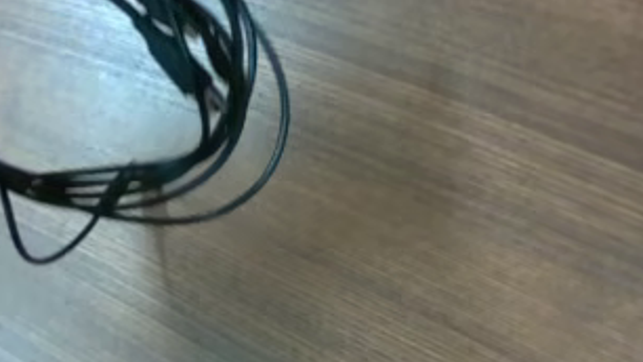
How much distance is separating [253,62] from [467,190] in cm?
13.0

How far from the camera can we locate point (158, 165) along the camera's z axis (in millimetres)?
379

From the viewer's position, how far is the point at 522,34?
0.331m

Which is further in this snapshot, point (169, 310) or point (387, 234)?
point (169, 310)

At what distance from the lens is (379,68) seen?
0.348 m

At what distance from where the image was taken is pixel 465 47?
0.338 metres

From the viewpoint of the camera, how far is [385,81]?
347mm

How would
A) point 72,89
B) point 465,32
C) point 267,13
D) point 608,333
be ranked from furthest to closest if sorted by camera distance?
point 72,89 → point 267,13 → point 465,32 → point 608,333

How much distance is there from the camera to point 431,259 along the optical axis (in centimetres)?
33.4

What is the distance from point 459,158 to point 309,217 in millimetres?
79

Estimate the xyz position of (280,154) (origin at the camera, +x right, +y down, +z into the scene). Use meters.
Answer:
(-0.022, -0.013, 0.359)

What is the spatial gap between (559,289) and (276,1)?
20.2 cm

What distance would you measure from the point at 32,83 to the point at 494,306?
0.297 m

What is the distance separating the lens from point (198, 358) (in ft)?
1.195

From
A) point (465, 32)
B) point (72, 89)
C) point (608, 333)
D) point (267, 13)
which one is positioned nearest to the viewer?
point (608, 333)

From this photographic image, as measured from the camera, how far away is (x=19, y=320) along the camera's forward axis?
399mm

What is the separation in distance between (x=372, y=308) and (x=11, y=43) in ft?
0.906

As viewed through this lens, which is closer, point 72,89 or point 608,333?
point 608,333

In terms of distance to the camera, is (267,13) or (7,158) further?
(7,158)

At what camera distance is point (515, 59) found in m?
0.331

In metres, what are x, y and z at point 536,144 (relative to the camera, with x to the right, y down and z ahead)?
(0.098, -0.016, 0.325)

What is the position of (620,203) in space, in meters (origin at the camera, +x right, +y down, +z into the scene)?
(0.132, 0.010, 0.313)

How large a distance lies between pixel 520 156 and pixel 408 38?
79 mm
